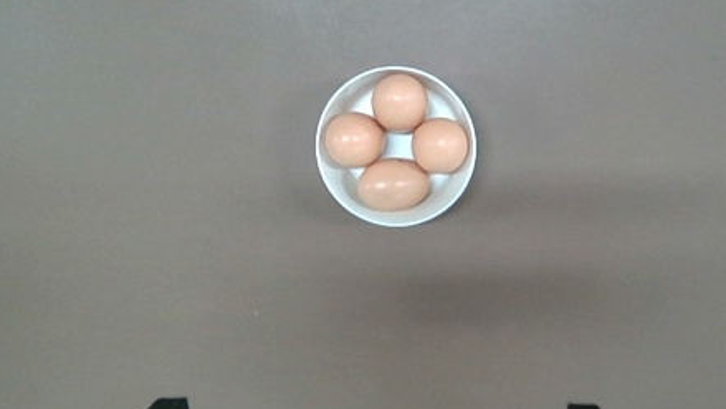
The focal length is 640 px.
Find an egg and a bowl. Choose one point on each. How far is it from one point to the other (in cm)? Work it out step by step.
Egg: at (394, 184), depth ≈ 48.4 cm
Bowl: at (353, 96), depth ≈ 49.2 cm
Offset in the image plane ≈ 7.4 cm
Depth offset = 49.2 − 48.4 = 0.8 cm
Total distance = √(offset in the image plane² + depth offset²) = √(7.4² + 0.8²) = 7.4 cm
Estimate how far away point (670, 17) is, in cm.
49.3
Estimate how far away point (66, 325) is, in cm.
57.0
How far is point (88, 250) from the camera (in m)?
0.556
